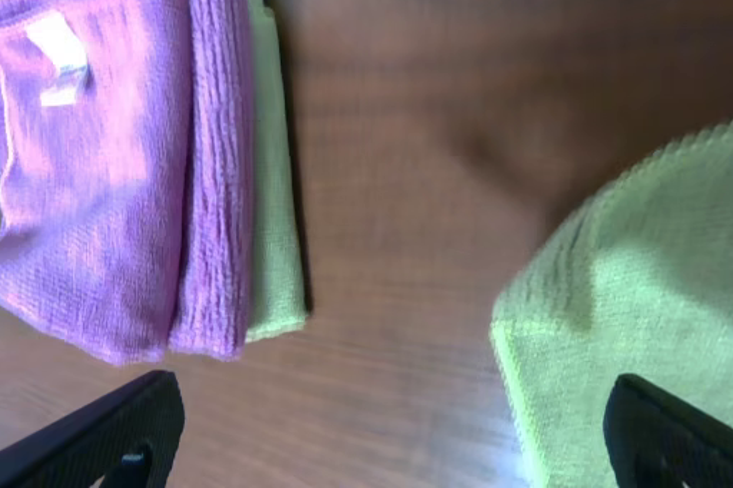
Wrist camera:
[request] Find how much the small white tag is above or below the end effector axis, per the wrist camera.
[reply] 6.0 cm up
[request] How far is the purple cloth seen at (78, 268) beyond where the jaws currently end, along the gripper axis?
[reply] 8.5 cm
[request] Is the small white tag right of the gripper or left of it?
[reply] left
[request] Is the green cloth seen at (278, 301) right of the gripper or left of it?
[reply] left
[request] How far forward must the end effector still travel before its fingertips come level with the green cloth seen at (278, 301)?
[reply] 9.3 cm
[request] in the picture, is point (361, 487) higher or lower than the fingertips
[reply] lower
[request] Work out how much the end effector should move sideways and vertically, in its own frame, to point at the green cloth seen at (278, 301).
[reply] 4.6 cm left, then 4.1 cm down
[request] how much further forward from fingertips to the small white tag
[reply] 15.4 cm
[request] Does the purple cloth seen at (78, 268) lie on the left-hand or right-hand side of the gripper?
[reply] left
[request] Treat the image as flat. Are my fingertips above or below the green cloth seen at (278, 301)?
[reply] below
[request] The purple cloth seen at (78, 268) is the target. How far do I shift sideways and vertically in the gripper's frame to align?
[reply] 12.1 cm left, then 2.1 cm down
